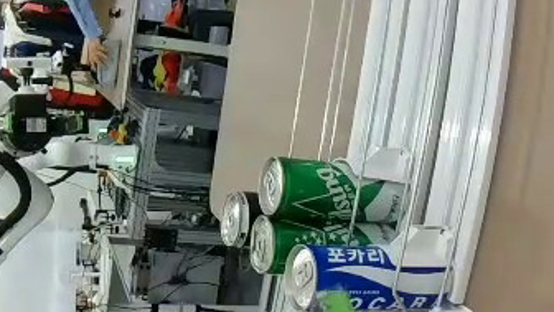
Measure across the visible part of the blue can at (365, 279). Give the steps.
Physical size ≈ 5.1 cm
Edges: (365, 246), (365, 311)
Size in pixels = 311 - 246 = 65 px
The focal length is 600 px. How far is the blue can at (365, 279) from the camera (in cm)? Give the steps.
Depth = focal length · physical size / size in pixels = 600 · 5.1 / 65 = 47.1 cm
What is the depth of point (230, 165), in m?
1.055
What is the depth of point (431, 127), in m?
0.501
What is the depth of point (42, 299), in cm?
330.7
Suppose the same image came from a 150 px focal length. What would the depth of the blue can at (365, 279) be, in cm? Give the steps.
Depth = focal length · physical size / size in pixels = 150 · 5.1 / 65 = 11.8 cm
